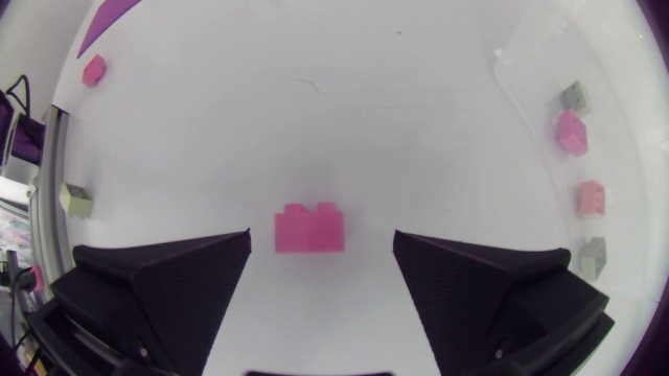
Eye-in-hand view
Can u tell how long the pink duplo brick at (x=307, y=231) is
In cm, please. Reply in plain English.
3.1 centimetres or so.
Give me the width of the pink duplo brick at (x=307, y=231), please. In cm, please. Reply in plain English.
roughly 1.9 centimetres
